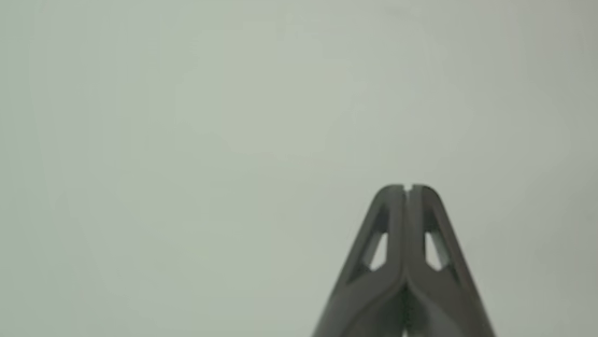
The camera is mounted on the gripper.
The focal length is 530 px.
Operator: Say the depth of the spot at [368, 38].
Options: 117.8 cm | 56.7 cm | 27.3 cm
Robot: 56.7 cm
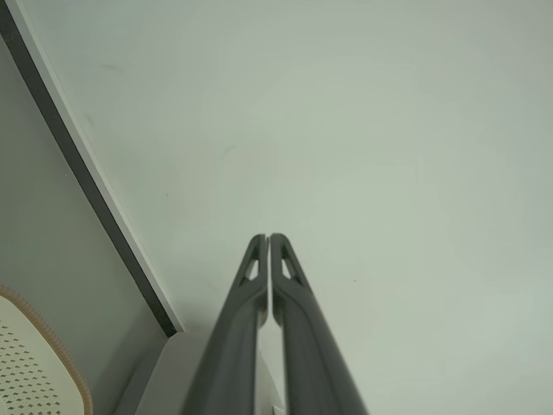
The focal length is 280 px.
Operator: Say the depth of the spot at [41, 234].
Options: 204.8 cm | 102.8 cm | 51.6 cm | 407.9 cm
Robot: 51.6 cm
